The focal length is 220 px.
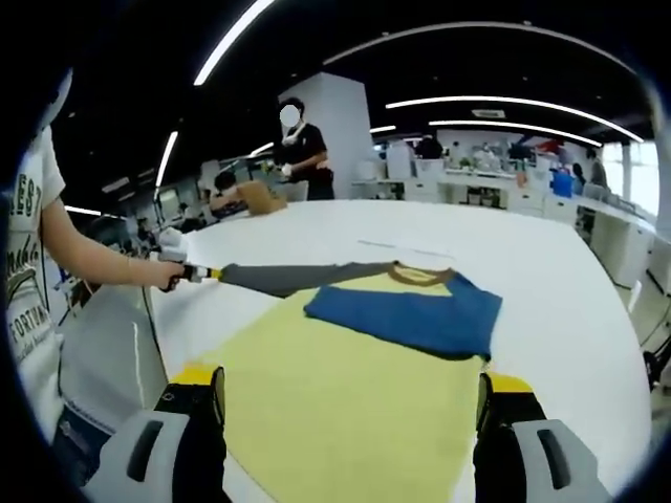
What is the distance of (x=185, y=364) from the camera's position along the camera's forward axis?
26.5 centimetres

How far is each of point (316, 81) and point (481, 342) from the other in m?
3.448

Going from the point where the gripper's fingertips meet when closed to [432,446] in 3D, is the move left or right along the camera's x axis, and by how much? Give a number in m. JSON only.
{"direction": "right", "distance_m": 0.067}

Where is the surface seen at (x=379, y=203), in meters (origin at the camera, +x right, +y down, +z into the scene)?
(0.173, -0.352, 1.144)

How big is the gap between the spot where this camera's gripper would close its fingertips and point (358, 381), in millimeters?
125

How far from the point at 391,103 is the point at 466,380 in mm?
5553

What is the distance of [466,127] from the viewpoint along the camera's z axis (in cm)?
442.1

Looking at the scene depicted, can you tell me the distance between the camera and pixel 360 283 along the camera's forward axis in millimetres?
424

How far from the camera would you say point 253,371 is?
10.06 inches

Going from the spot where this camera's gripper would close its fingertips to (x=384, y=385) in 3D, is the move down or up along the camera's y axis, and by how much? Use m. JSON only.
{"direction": "down", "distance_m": 0.073}

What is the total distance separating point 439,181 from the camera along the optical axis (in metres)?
2.138

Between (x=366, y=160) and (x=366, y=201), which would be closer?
(x=366, y=201)

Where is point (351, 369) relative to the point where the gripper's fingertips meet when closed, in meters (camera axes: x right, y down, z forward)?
(-0.005, 0.064, 0.120)

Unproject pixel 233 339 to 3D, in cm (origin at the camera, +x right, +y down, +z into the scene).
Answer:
(-18.5, 11.3, 31.7)

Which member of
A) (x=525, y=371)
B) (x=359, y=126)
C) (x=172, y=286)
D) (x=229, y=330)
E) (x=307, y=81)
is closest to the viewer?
(x=525, y=371)

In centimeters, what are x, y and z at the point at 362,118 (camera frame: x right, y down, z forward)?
(24.6, -237.7, 291.8)

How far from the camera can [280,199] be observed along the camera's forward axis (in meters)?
1.392

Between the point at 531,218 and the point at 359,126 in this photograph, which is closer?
the point at 531,218

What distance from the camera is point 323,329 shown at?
0.320 metres

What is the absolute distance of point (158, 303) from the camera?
1.495 ft

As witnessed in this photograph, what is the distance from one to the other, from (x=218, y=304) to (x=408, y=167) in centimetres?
244.5

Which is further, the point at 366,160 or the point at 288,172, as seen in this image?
the point at 366,160

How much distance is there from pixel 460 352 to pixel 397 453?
143 mm

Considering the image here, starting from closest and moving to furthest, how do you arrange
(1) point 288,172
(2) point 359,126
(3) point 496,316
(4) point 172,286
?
(3) point 496,316 → (4) point 172,286 → (1) point 288,172 → (2) point 359,126

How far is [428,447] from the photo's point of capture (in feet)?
0.472

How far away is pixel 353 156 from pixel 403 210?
97.48 inches

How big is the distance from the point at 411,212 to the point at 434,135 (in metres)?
5.644
